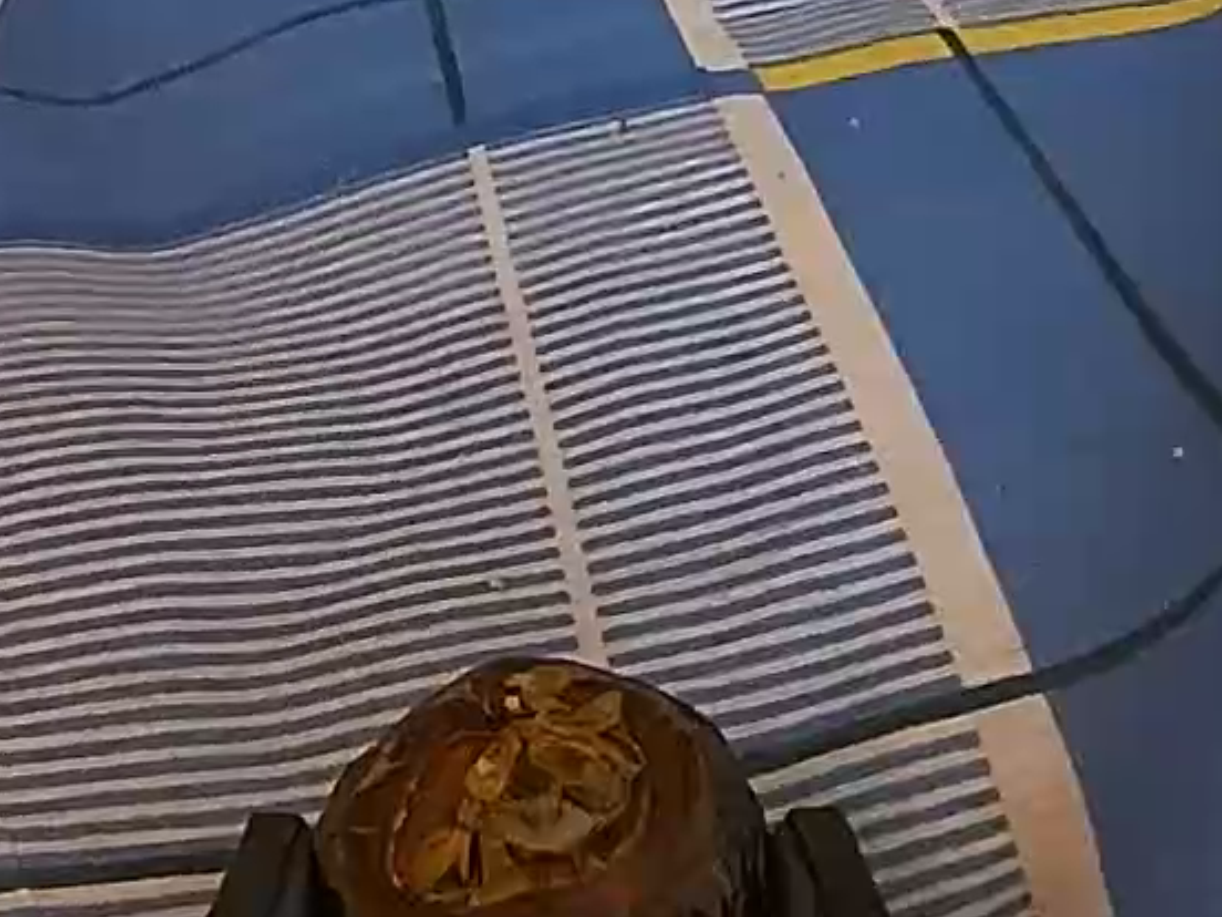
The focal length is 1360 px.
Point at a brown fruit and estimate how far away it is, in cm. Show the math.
Location: (541, 891)
Edges: (317, 880), (767, 880)
Span in pixels = 767 - 317 = 450 px
Real span ≈ 3.7 cm
Distance from the camera = focal length * real span / span in pixels = 1360 * 3.7 / 450 = 11.2 cm
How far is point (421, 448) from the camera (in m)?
0.17
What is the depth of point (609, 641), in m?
0.14
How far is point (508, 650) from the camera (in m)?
0.15
